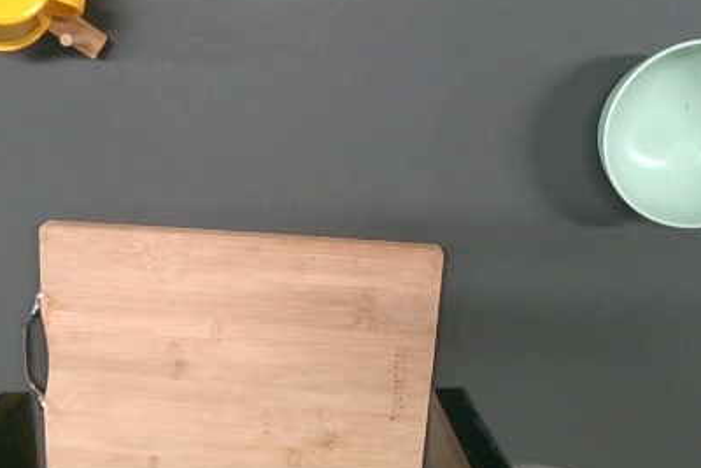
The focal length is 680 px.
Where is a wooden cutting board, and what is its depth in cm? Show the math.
Location: (228, 363)
Opposite edges: (50, 353), (429, 378)
Span in the image = sqrt((429 - 50)^2 + (378 - 353)^2) = 380 px
True span: about 32.3 cm
Depth = focal length * true span / span in the image = 680 * 32.3 / 380 = 57.8 cm
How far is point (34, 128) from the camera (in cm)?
55.7
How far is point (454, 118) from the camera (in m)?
0.54
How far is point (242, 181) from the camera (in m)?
0.56
